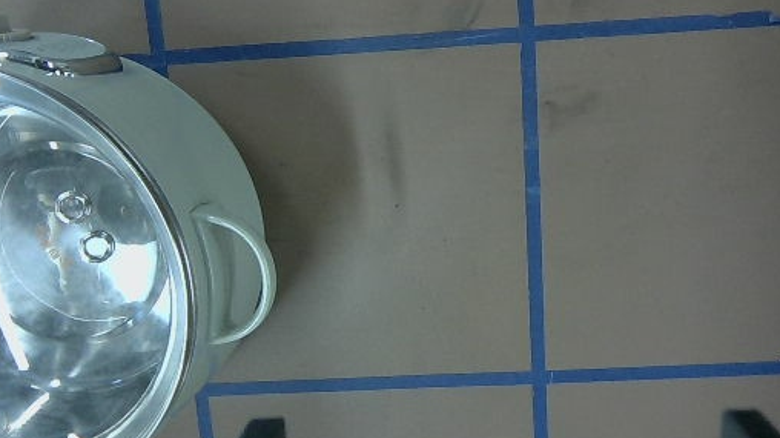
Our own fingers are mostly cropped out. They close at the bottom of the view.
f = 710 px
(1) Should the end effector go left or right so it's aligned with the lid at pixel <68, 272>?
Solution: left
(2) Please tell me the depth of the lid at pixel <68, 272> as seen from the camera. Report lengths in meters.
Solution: 0.441
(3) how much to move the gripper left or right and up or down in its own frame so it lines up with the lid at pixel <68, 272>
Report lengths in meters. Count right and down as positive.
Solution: [-0.248, 0.034]
